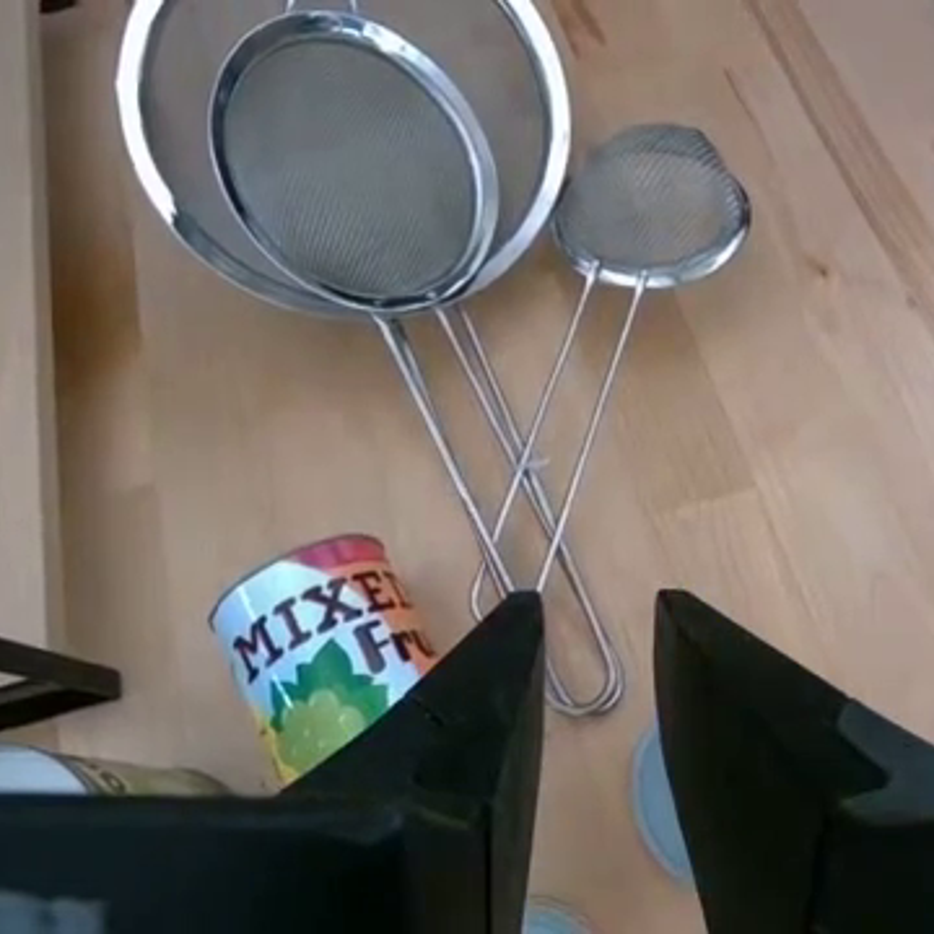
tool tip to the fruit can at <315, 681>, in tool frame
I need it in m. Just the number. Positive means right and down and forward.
-0.071, 0.089, 0.119
